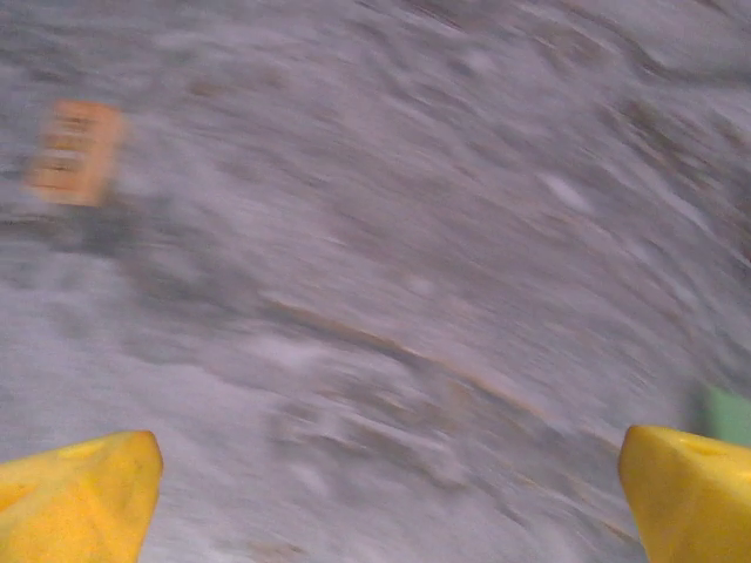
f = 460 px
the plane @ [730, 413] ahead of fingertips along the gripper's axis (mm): 130
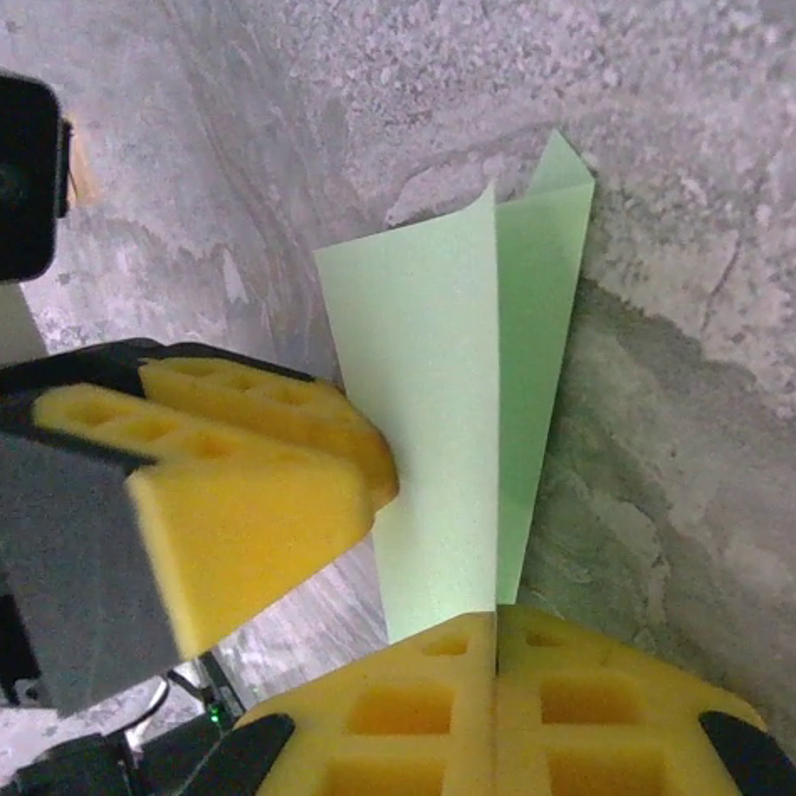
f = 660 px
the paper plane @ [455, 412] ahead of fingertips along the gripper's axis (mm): 34
